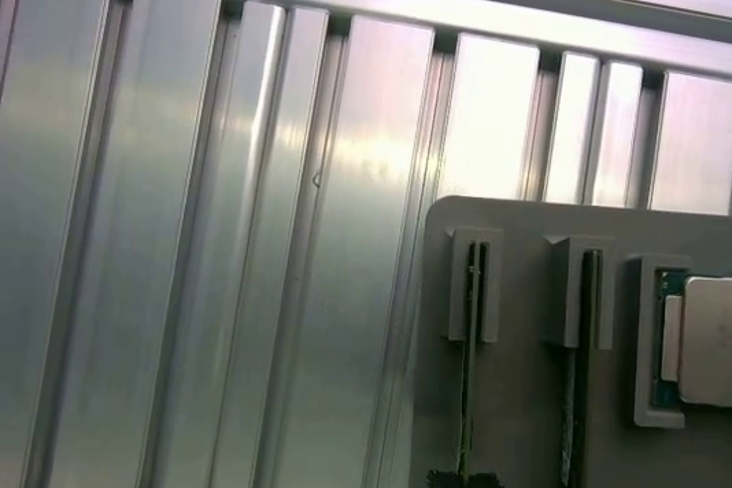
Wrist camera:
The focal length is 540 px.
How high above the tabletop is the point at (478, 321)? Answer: 2.1 centimeters
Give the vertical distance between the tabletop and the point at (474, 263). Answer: 2.5 centimeters
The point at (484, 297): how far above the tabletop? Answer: 2.3 centimeters
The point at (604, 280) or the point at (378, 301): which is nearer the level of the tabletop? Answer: the point at (378, 301)
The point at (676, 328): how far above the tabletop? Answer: 1.8 centimeters
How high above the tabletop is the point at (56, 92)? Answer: 0.0 centimeters
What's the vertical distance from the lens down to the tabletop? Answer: 19.7 centimeters
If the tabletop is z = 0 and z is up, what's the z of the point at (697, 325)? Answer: 2.0 centimeters
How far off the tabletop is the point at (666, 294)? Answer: 1.6 centimeters
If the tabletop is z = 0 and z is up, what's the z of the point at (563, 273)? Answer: 1.8 centimeters
